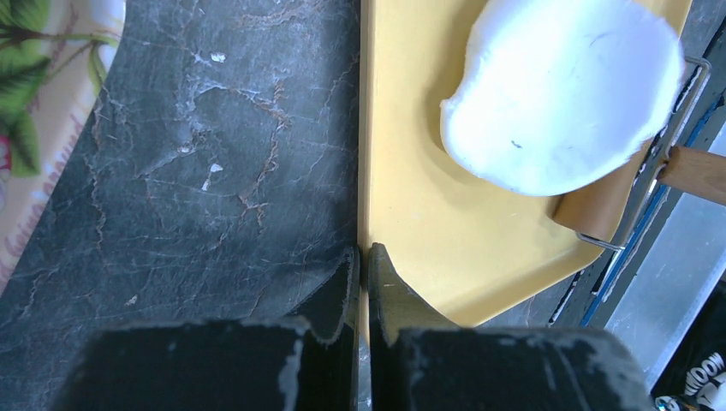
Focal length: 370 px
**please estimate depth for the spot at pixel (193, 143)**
10.5 cm

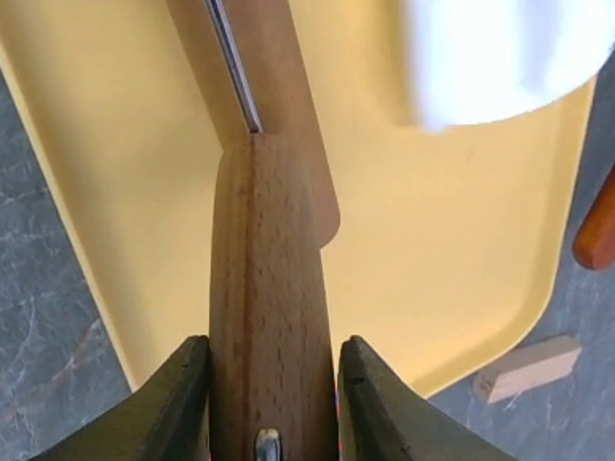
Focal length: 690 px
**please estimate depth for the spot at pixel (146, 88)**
20.7 cm

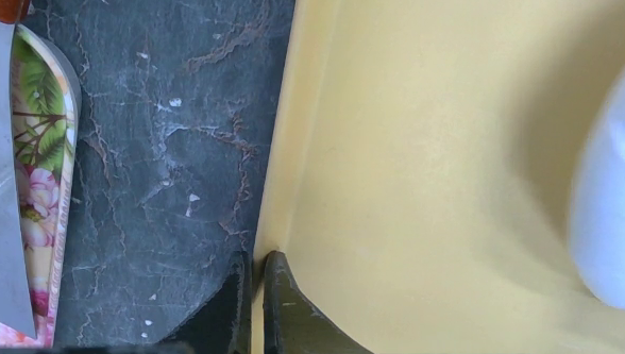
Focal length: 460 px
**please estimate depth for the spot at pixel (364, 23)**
11.9 cm

